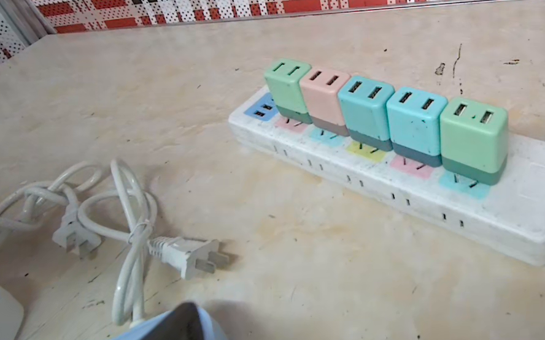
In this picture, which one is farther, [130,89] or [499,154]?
[130,89]

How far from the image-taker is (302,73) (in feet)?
1.124

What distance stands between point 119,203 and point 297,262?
195 millimetres

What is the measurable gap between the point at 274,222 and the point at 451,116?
6.56 inches

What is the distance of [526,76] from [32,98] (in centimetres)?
64.3

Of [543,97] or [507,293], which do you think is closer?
[507,293]

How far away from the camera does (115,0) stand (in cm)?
81.7

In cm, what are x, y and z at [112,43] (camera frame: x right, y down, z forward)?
(-24.7, -19.6, 74.4)

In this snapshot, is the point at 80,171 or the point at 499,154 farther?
the point at 80,171

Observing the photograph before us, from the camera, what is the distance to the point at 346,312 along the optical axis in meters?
0.276

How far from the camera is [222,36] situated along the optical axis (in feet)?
2.110

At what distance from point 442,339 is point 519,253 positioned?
68 millimetres

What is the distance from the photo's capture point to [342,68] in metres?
0.475

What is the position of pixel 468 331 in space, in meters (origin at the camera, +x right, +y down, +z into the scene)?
(0.113, 0.088, 0.235)

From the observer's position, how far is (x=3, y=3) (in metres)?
0.863

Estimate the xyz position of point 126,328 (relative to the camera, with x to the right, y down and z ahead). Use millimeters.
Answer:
(-89, 95, 337)

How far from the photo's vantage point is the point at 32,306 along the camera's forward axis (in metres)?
0.389

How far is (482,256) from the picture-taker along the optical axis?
10.16 inches

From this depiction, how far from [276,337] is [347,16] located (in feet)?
1.383

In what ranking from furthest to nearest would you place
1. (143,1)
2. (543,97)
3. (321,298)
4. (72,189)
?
1. (143,1)
2. (72,189)
3. (543,97)
4. (321,298)

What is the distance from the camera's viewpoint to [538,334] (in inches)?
8.52

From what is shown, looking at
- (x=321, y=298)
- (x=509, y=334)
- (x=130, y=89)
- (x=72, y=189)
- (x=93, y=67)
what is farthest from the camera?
(x=93, y=67)

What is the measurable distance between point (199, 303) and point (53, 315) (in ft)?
0.366
